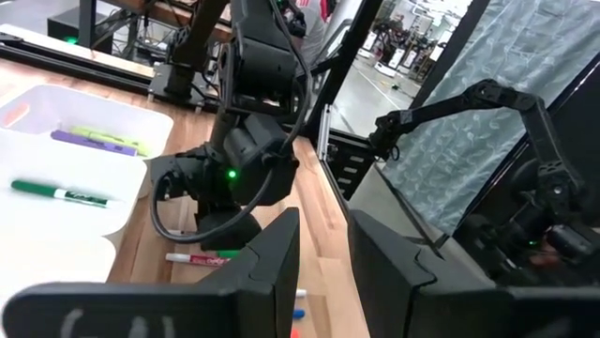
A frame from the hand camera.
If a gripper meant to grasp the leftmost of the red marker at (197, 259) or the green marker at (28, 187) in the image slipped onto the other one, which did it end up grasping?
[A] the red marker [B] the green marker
A
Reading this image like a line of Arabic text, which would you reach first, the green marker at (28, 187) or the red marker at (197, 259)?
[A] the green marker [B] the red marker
B
